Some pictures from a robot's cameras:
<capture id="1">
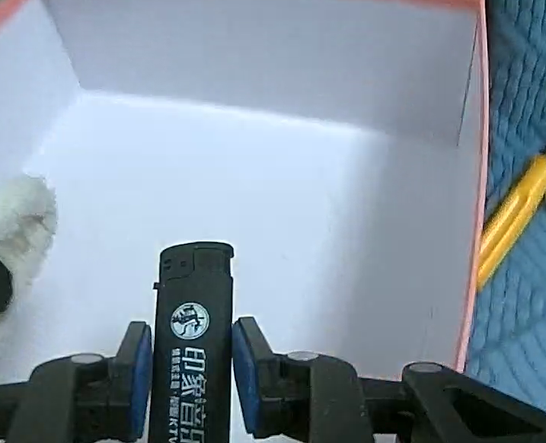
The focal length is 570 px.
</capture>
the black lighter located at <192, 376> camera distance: 13.6 centimetres
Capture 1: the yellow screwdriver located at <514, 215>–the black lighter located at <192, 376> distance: 24.0 centimetres
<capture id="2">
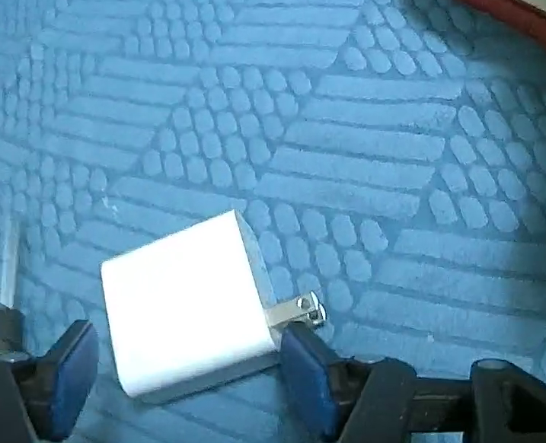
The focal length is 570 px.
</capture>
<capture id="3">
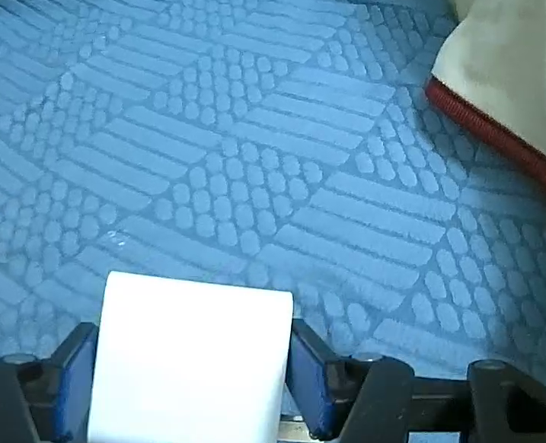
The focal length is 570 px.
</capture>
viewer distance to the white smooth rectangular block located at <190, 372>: 12.8 centimetres
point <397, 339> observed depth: 21.6 centimetres
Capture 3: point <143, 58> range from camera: 32.8 centimetres
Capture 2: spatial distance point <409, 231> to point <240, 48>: 11.8 centimetres
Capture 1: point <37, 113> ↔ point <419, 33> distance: 28.0 centimetres
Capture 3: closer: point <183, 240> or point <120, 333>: point <120, 333>
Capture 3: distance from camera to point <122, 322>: 13.0 centimetres
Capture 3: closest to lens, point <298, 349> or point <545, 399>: point <545, 399>
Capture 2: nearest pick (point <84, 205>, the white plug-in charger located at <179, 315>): the white plug-in charger located at <179, 315>
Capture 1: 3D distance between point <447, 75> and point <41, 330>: 29.0 centimetres
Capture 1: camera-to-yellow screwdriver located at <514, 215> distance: 31.0 centimetres
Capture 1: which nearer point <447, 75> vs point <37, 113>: point <447, 75>
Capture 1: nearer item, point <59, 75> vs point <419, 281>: point <419, 281>
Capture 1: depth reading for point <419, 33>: 31.2 centimetres
